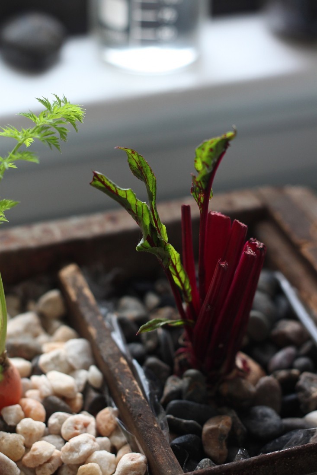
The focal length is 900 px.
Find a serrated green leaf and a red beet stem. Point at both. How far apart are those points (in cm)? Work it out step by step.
Serrated green leaf: pixel (147, 218), depth ≈ 41.8 cm
Red beet stem: pixel (230, 311), depth ≈ 45.6 cm
Offset in the image plane ≈ 6.2 cm
Depth offset = 45.6 - 41.8 = 3.8 cm
Total distance = sqrt(offset in the image plane^2 + depth offset^2) = sqrt(6.2^2 + 3.8^2) = 7.3 cm
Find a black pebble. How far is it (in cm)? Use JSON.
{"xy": [190, 411], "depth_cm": 45.7}
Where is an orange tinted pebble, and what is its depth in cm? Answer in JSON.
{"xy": [106, 421], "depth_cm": 46.0}
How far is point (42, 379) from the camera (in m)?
0.48
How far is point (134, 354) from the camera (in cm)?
49.5
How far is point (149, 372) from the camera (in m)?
0.48
